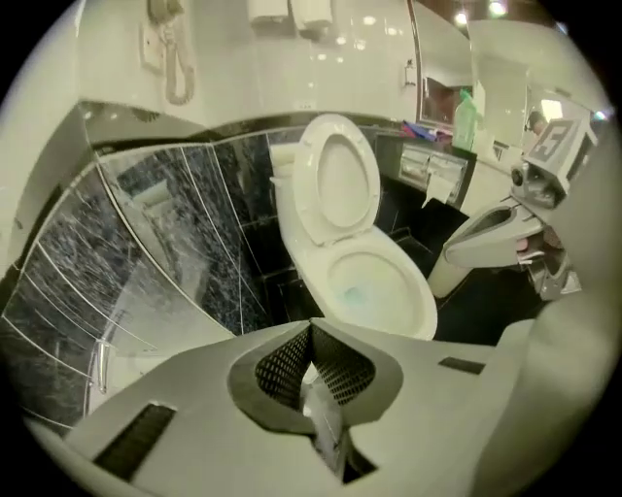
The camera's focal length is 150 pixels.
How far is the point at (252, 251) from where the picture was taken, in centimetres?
It's about 84.0cm away.
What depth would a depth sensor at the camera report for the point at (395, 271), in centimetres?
Roughly 52.7cm.
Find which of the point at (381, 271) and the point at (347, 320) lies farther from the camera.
That's the point at (381, 271).
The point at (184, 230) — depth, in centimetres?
It's roughly 20.3cm from the lens.
